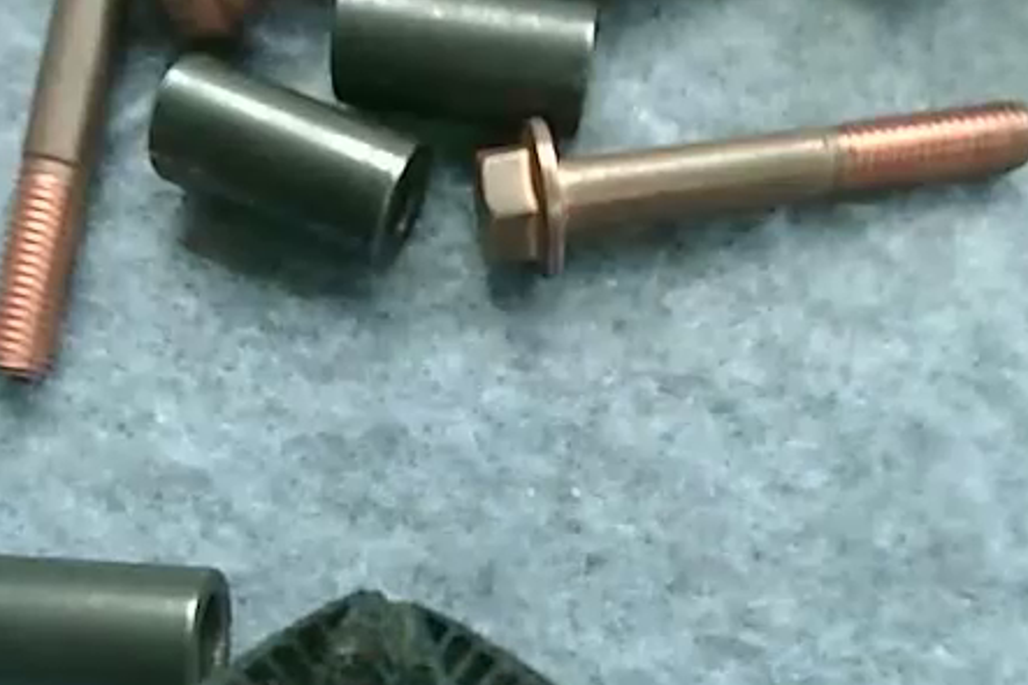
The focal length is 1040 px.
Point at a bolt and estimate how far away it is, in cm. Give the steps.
Location: (544, 200)
Opposite edges: (478, 199), (965, 180)
Size in pixels = sqrt((965 - 478)**2 + (199 - 180)**2) = 487 px
Actual size ~ 6.7 cm
Distance = focal length * actual size / size in pixels = 1040 * 6.7 / 487 = 14.3 cm
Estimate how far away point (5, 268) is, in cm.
14.1
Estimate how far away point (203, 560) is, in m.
0.14
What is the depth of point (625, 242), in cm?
14.5
